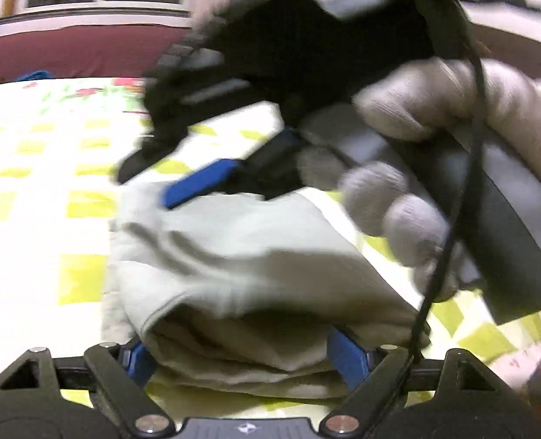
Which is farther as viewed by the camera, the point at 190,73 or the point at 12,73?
the point at 12,73

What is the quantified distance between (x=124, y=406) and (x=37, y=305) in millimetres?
173

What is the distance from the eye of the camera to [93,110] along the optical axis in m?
0.631

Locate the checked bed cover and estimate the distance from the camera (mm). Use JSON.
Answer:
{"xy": [27, 212], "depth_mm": 256}

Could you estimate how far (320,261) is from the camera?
179mm

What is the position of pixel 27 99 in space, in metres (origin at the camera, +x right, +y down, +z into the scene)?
(-0.674, -0.367, 0.683)

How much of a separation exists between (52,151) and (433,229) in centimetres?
51.0

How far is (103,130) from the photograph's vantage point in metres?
0.526

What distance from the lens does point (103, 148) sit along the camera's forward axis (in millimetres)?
451

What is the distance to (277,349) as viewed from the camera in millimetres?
163

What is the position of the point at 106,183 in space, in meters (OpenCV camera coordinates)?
(-0.195, -0.048, 0.355)

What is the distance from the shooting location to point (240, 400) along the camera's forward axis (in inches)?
6.18

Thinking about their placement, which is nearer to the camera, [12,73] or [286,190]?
[286,190]

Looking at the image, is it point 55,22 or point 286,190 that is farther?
point 55,22

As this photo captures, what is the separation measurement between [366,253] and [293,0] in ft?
0.954

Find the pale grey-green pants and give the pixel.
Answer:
(244,255)

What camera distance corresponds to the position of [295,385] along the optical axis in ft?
0.524

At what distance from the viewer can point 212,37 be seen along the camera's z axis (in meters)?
0.112

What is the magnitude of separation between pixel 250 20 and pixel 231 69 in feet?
0.082
